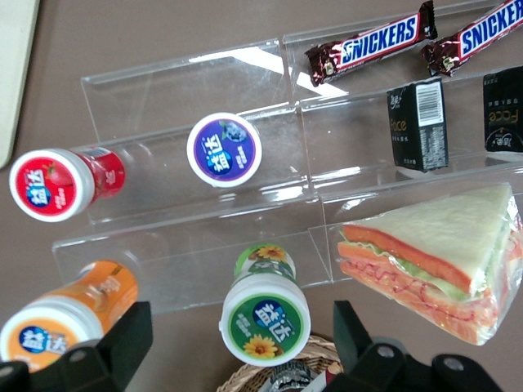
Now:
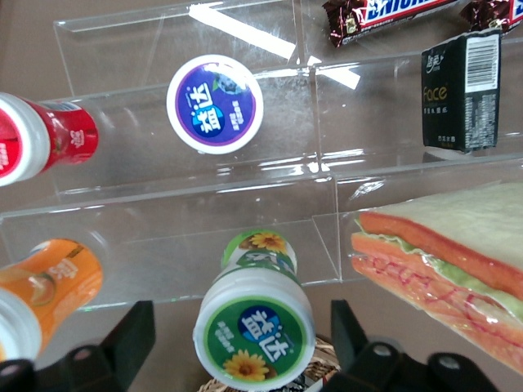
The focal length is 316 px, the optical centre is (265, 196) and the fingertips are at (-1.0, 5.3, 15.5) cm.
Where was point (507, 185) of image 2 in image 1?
[454, 198]
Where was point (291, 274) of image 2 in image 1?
[290, 277]
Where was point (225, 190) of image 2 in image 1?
[233, 214]
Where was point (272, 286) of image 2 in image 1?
[276, 285]
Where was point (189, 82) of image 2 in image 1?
[203, 134]
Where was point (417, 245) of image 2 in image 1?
[385, 249]
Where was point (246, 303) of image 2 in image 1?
[258, 299]
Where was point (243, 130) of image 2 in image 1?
[246, 167]
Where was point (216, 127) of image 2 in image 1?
[226, 167]
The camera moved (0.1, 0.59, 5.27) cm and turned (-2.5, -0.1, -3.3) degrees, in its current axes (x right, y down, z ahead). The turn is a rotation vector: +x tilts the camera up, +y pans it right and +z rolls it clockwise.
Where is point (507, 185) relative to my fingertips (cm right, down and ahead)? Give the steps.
Match in image 1: (454, 198)
Lens distortion: small
With the camera's turn undone = (454, 198) rotated by (2.5, 0.1, 3.3) degrees = (455, 195)
Shift in x = 455 - 507 = -52 px
Pixels from centre = 455 - 265 = 190 px
Depth = (focal length × move right - pixels from centre × move ahead) / shift = (316 × 0.1 - 190 × 5.27) / (-52) = (31.6 - 1001.3) / (-52) = -969.7 / (-52) = 18.6 cm
Right of the camera ≈ 14.5 cm
Down from the camera ≈ -0.6 cm
From the fingertips = (right, down, depth) - fingertips = (14.5, -0.6, 18.6) - (-1.0, 5.3, 15.5) = (15.5, -5.9, 3.1) cm
Is that point where the fingertips would close? no
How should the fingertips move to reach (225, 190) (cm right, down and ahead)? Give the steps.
Match in image 1: (233, 214)
Lens distortion: small
With the camera's turn undone = (233, 214) rotated by (2.5, 0.1, 3.3) degrees = (233, 198)
Shift in x = 233 - 225 = 8 px, too small to triangulate
Depth by eye ≈ 21.3 cm
Right of the camera = (x - centre x) × depth / focal length = (225 - 265) × 21.3 / 316 = -2.7 cm
Down from the camera = (y - centre y) × depth / focal length = (190 - 196) × 21.3 / 316 = -0.4 cm
From the fingertips = (right, down, depth) - fingertips = (-2.7, -0.4, 21.3) - (-1.0, 5.3, 15.5) = (-1.7, -5.7, 5.8) cm
Is that point where the fingertips would close? no
